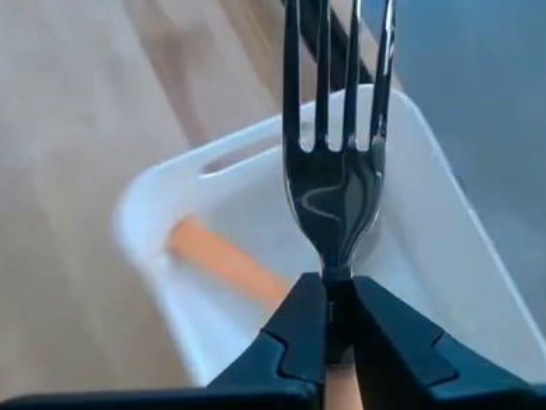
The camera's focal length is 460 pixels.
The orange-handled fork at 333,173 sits 99 mm from the camera.
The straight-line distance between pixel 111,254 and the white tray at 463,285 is 188 mm.
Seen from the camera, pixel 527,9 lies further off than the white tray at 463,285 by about 1005 mm.
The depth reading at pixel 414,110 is 202 mm.
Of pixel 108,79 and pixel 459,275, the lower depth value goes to pixel 459,275.
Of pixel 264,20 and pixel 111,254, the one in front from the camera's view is pixel 111,254.
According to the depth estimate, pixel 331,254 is 98 mm from the camera.
